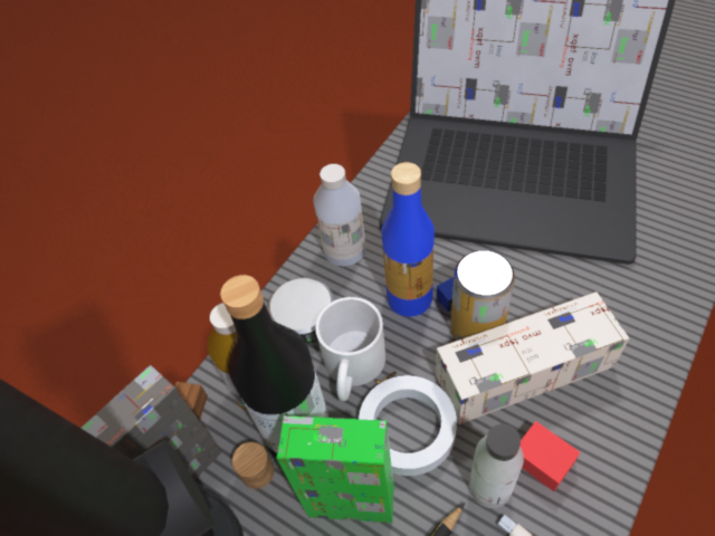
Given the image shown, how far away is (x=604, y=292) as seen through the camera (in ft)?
2.666

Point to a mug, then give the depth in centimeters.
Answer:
(350, 335), 80.1 centimeters

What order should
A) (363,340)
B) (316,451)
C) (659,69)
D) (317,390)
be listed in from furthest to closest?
(659,69) → (363,340) → (317,390) → (316,451)

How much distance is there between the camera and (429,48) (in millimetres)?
949

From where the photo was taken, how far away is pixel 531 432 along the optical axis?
2.238 ft

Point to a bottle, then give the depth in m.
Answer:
(408, 245), 0.699 m

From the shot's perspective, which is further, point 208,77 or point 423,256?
point 208,77

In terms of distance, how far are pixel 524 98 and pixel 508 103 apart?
24 millimetres

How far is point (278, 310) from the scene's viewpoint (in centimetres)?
79.5

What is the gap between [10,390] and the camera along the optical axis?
282 mm

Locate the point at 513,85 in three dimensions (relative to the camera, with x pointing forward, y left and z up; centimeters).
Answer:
(94.8, -23.3, 27.4)

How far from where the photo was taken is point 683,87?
3.368ft

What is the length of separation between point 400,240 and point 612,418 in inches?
12.34

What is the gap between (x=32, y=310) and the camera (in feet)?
5.838

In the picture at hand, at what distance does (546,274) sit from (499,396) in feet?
0.696

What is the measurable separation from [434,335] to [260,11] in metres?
2.161

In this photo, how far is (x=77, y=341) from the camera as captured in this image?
170.8 centimetres

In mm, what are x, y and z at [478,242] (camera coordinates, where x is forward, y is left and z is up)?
(871, -167, 35)

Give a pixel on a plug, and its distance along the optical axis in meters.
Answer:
[512,527], 0.644 meters

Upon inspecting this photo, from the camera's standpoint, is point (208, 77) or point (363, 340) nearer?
point (363, 340)
